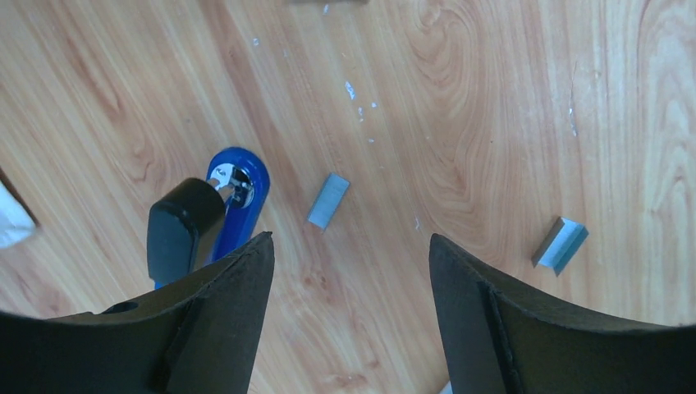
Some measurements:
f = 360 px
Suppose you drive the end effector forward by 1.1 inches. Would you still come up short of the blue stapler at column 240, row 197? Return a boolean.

true

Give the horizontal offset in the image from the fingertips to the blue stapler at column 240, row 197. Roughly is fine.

From here, 6 centimetres to the left.

